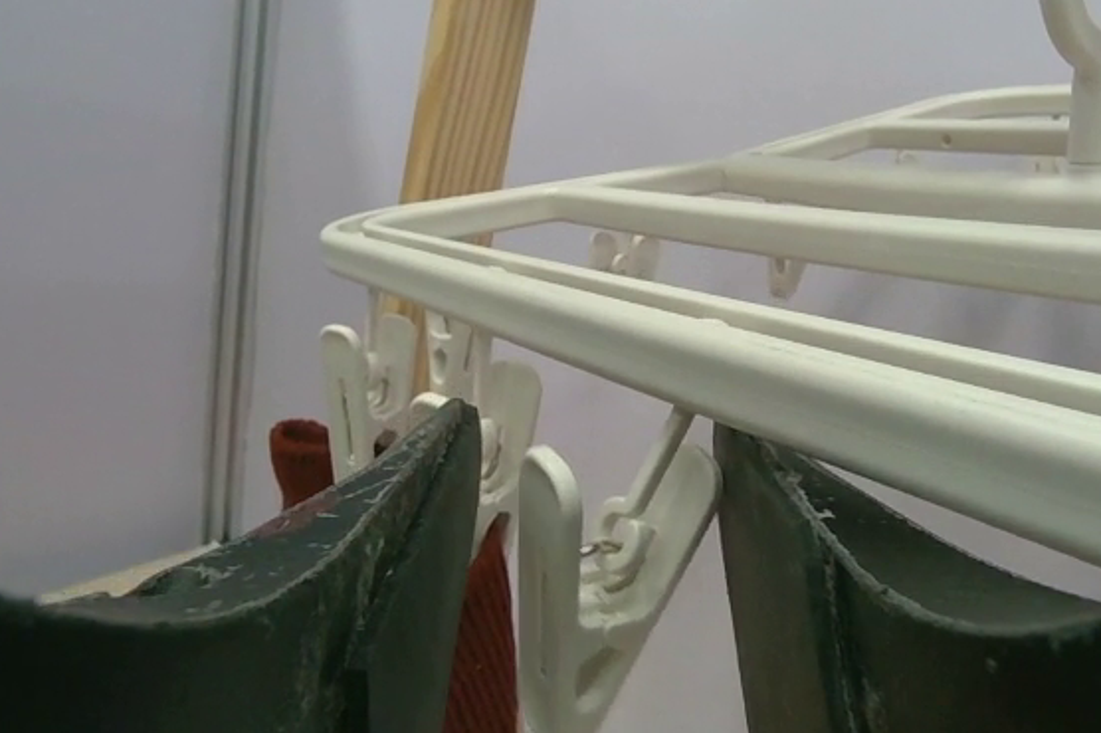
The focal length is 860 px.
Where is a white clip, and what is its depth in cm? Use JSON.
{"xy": [599, 585], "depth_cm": 13.8}
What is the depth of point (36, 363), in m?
0.777
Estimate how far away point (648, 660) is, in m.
0.642
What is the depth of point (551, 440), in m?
0.702
